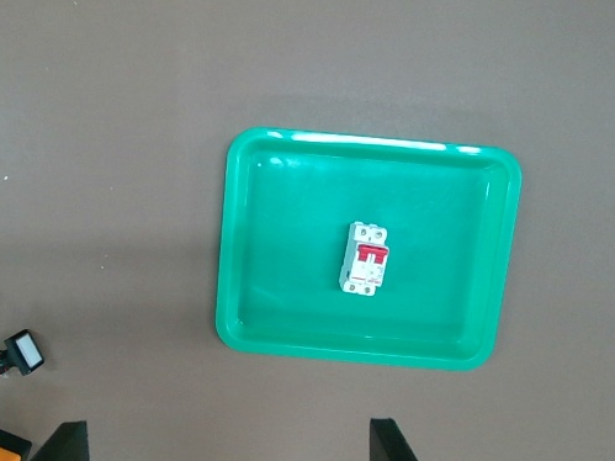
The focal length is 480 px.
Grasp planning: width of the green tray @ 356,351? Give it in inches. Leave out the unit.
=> 13
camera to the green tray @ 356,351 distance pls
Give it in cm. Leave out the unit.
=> 57
